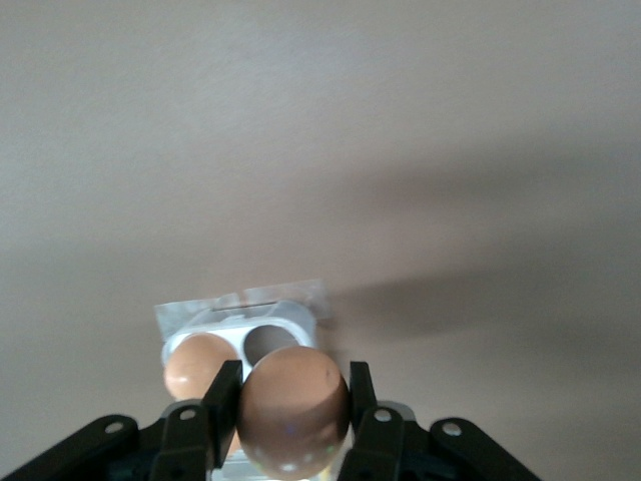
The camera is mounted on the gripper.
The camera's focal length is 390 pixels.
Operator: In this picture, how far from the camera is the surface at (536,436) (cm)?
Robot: 27.8
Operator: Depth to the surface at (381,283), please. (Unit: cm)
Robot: 26.2
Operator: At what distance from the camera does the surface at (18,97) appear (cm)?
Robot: 26.1
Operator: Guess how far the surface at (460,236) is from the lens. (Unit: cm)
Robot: 24.7
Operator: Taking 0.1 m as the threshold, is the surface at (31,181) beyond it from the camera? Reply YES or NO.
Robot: YES.
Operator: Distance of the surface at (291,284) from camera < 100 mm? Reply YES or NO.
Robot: NO.
